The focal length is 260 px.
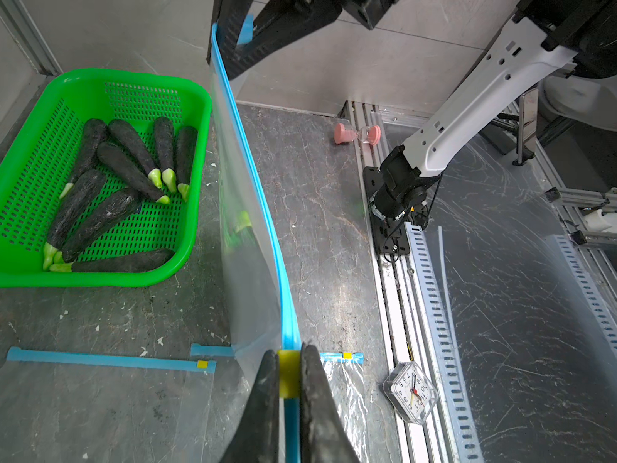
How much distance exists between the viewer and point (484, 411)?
1.425 feet

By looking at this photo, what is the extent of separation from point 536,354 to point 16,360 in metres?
0.807

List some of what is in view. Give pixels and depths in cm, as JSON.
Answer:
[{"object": "yellow slider", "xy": [289, 377], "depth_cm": 8.3}, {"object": "green basket", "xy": [82, 278], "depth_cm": 29.3}]

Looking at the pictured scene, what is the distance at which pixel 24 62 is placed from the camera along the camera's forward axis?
508 mm

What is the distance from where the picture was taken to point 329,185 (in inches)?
22.17

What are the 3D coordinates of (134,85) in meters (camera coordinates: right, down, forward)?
(-0.328, -0.257, 0.455)

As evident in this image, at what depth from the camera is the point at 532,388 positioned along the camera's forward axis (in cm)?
46.8

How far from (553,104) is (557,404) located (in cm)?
120.2

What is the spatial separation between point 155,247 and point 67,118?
0.270 metres

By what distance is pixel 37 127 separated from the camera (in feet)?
1.203

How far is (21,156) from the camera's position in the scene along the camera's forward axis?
13.41 inches

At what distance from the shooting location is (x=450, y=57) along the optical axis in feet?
2.106

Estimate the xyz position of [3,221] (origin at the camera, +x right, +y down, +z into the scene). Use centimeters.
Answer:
(-40.8, -1.3, 31.6)

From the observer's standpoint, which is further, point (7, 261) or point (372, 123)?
point (372, 123)

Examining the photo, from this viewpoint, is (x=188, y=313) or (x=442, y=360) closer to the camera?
(x=188, y=313)

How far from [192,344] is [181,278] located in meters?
0.098

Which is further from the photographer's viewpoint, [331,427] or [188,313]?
[188,313]

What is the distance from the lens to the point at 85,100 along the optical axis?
17.51 inches
